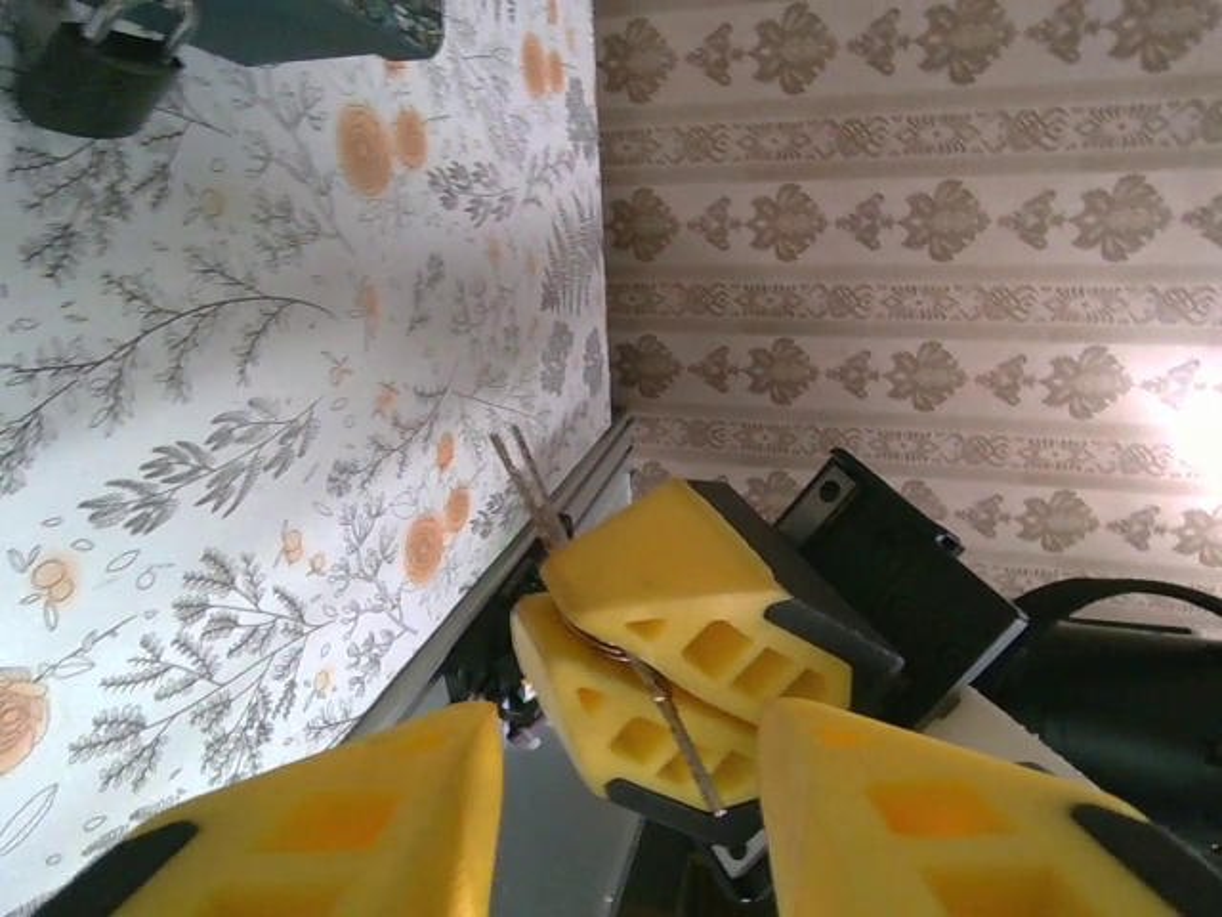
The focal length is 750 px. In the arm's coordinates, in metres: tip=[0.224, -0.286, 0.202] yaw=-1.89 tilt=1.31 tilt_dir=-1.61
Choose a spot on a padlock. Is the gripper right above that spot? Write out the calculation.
Padlock: pixel (86, 73)
Spot straight below the gripper: left of the picture
Gap right in the picture: about 0.072 m
Gap up in the picture: about 0.116 m
Picture right, in the arm's axes = (cos(yaw), sin(yaw)) = (cos(-1.89), sin(-1.89)) = (-0.314, -0.949)
Picture up, in the arm's axes = (-sin(yaw), cos(yaw)) = (0.949, -0.314)
Move = gap right * picture right + gap up * picture up = 0.072 * (-0.314, -0.949) + 0.116 * (0.949, -0.314) = (0.087, -0.105) m
Target = tip + move = (0.224, -0.286) + (0.087, -0.105) = (0.311, -0.391) m
Length of the move = sqrt(0.087^2 + (-0.105)^2) = 0.136 m
Lined up (within 0.02 m)? 0.136 >= 0.02, so no
